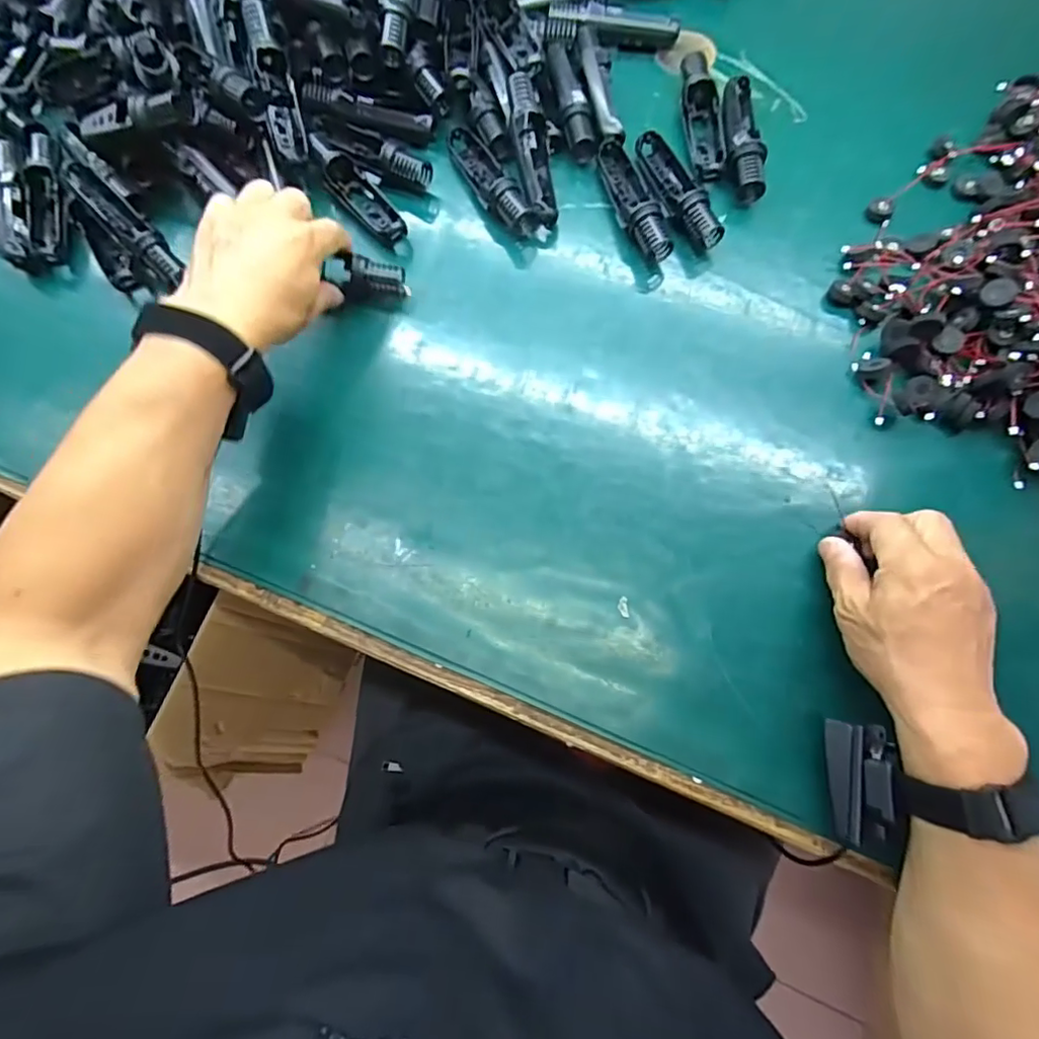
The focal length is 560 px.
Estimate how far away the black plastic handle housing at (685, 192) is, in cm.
47.6
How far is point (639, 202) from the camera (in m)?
0.461
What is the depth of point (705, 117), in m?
0.482
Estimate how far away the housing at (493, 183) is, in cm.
49.0
